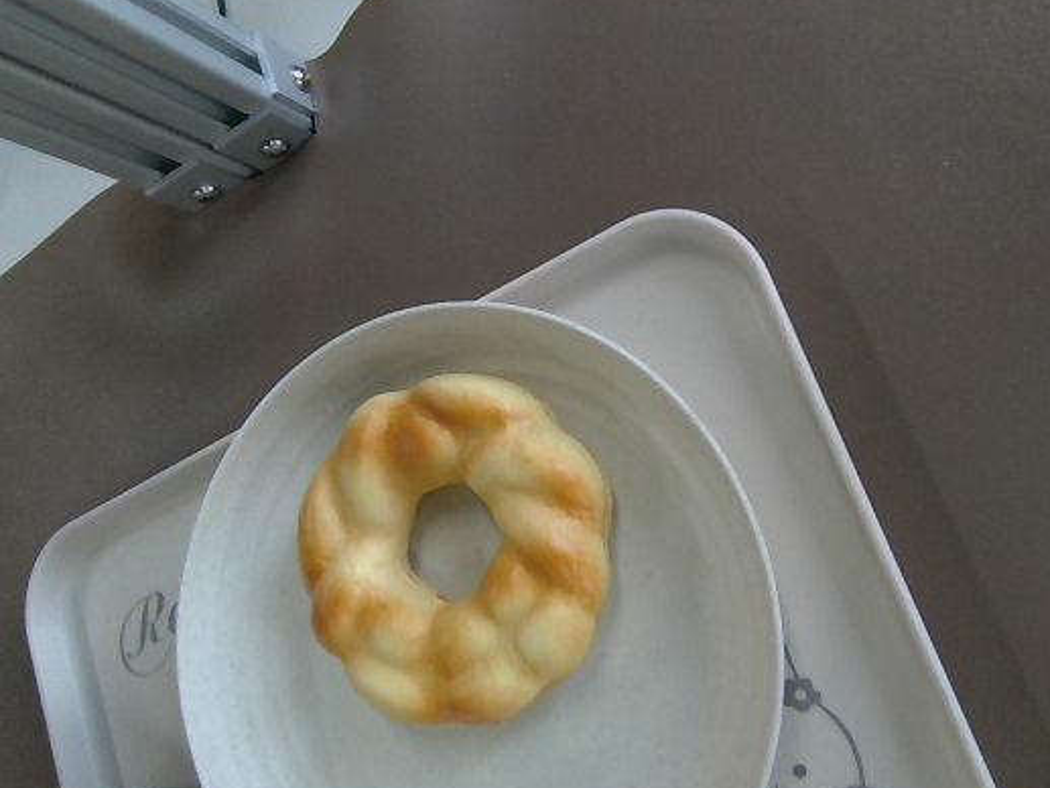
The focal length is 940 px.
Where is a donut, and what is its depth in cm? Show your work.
Position in the image: (431, 659)
Edge pixels: (453, 374), (453, 721)
Size in the image = 721 - 374 = 347 px
Real size ~ 9.4 cm
Depth = focal length * real size / size in the image = 940 * 9.4 / 347 = 25.5 cm
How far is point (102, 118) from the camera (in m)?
0.299
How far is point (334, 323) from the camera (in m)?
0.329
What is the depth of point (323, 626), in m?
0.268
